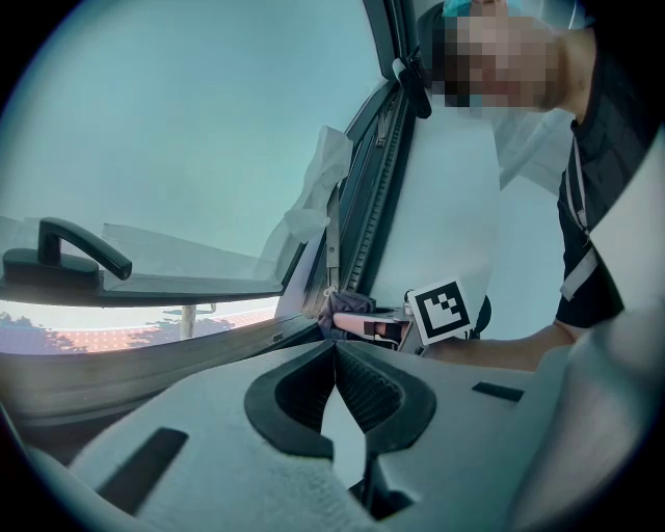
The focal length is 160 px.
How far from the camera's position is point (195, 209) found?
0.555 feet

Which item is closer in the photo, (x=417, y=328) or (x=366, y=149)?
(x=417, y=328)

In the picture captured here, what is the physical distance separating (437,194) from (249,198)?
395mm

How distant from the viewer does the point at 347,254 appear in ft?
1.109

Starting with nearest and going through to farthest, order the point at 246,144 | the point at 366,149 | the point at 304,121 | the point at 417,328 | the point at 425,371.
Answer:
the point at 425,371
the point at 417,328
the point at 246,144
the point at 304,121
the point at 366,149

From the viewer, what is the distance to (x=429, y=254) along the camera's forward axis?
0.302 meters

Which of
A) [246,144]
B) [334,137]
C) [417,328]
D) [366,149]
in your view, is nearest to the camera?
[417,328]

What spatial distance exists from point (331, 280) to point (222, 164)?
0.290 meters

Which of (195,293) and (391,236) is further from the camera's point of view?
(391,236)

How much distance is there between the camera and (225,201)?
203 millimetres

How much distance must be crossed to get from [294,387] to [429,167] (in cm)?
48.0

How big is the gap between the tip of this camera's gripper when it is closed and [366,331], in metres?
0.109

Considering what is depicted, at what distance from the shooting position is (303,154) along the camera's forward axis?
0.280 meters

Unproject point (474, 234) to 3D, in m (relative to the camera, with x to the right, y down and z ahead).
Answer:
(0.298, -0.060, 0.262)

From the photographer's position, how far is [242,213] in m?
0.238

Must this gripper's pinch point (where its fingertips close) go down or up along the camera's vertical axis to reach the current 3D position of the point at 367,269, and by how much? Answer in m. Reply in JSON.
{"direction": "up", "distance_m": 0.038}

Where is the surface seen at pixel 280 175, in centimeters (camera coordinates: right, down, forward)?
(-9.8, -16.3, 26.2)

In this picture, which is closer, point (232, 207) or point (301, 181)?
point (232, 207)

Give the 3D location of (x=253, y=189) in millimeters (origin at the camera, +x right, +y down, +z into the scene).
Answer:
(-134, -123, 232)

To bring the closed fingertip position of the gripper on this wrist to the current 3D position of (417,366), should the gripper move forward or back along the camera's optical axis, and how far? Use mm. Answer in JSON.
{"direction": "back", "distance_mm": 43}

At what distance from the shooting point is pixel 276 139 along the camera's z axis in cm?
21.8

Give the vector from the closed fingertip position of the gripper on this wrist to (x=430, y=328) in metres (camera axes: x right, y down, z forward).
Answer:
(0.101, 0.021, 0.042)

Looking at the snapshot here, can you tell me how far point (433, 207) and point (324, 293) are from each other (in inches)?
12.62

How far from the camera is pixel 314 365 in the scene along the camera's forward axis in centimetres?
8.0

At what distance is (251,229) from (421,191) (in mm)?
382

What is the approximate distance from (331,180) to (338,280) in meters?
0.212

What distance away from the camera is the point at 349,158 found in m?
0.308
